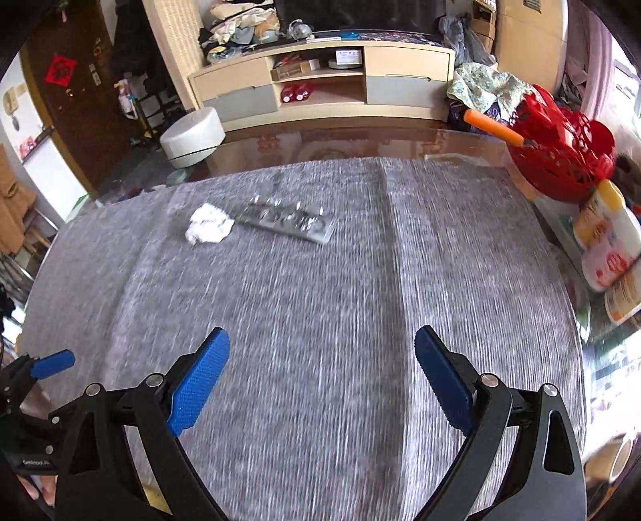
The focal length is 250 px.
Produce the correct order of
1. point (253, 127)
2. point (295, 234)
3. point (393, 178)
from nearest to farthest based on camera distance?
1. point (295, 234)
2. point (393, 178)
3. point (253, 127)

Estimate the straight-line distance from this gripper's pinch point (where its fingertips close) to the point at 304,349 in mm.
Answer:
62

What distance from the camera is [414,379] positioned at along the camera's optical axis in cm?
15.6

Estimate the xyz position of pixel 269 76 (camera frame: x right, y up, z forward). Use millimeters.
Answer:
(-274, 1018, 1042)

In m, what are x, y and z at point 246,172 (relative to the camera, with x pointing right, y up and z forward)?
(-0.104, 0.130, 0.323)

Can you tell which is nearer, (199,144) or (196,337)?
(196,337)

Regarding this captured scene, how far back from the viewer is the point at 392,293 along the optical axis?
0.20 meters

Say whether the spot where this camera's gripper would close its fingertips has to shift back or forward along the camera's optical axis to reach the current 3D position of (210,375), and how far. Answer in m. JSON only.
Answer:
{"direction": "back", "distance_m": 0.044}

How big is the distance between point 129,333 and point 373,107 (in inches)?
56.08

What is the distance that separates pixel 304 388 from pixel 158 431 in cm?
13.4

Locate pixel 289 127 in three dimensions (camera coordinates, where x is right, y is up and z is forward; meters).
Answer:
(-0.173, 0.768, 1.236)

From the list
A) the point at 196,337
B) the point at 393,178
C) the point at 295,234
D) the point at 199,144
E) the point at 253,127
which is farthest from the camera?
the point at 253,127

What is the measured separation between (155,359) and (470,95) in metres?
1.52

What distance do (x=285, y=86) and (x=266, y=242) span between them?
141.5 centimetres

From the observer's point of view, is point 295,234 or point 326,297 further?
point 295,234

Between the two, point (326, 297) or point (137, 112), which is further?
point (137, 112)

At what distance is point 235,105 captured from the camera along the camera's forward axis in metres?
1.17

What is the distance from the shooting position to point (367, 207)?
258 millimetres

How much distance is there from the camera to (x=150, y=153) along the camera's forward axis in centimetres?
144.2

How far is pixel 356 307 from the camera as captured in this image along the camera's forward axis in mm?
197

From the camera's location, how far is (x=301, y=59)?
3.413 feet

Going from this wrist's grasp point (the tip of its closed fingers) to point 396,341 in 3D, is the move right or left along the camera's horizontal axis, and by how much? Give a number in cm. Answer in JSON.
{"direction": "right", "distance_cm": 5.7}

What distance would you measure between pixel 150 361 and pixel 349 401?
0.622 feet

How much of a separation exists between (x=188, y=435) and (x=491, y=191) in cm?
41.8

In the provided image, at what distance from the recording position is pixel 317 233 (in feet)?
0.79

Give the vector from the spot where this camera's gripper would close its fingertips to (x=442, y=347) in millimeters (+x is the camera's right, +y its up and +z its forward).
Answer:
(48, 3, -44)

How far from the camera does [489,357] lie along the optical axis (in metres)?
0.15
